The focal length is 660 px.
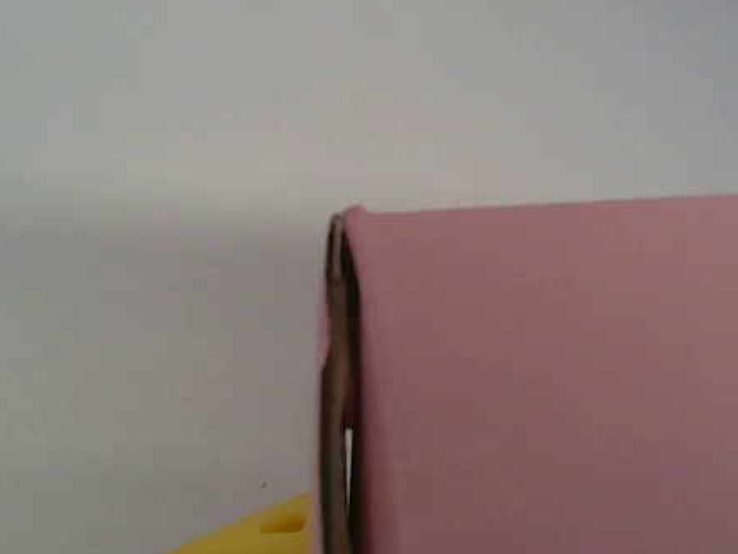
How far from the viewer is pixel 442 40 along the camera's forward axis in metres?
0.38

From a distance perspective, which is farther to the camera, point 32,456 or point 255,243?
point 255,243

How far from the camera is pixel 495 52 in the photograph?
39.3 centimetres

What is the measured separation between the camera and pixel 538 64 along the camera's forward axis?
0.40 meters

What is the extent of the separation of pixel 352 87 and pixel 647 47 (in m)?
0.24

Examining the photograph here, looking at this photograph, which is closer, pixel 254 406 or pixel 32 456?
pixel 32 456

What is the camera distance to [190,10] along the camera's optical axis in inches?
13.02

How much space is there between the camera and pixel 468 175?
0.32 meters

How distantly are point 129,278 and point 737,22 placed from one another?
0.52 metres

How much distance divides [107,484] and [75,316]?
60mm

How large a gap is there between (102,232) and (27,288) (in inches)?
1.36

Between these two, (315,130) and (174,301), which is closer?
(174,301)

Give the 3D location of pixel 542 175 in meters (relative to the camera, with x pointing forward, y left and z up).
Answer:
(0.339, -0.089, 0.052)

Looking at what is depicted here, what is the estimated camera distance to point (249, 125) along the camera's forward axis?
297 mm

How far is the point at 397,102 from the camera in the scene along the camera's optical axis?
338 mm

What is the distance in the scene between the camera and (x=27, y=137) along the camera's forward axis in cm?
25.6

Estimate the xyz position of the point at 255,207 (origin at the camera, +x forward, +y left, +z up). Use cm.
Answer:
(27.0, 4.7, 2.9)

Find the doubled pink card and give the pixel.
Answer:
(615, 440)
